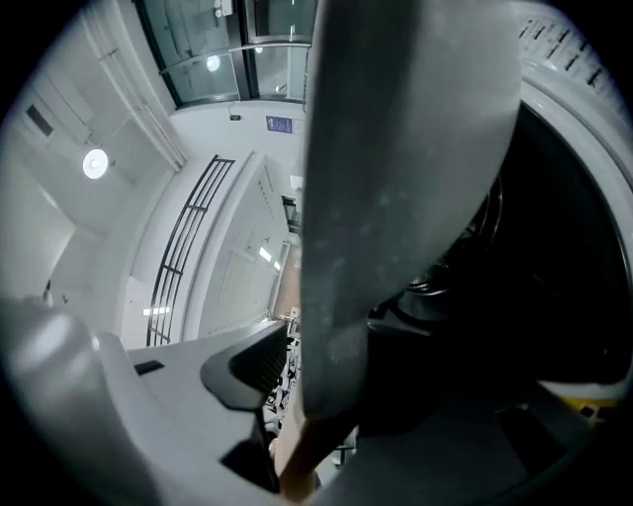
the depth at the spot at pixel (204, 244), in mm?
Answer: Looks like 2162 millimetres.
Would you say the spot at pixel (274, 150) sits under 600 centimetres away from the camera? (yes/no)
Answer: Yes.
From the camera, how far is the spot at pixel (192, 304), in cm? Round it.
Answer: The depth is 197 centimetres.
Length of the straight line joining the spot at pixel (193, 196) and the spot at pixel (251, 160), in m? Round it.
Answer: Around 1.47 metres, point to point.
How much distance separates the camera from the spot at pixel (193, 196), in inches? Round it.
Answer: Looks like 98 inches.
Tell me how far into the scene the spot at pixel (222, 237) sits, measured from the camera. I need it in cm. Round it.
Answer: That's 227 centimetres.
